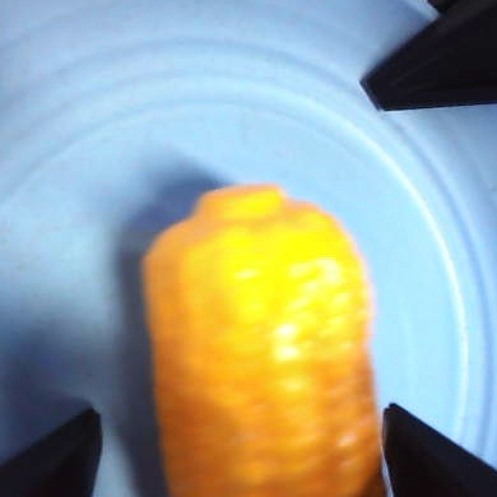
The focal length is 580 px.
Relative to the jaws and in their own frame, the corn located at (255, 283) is 0.1 centimeters to the right, 3.4 centimeters up and 0.7 centimeters back.
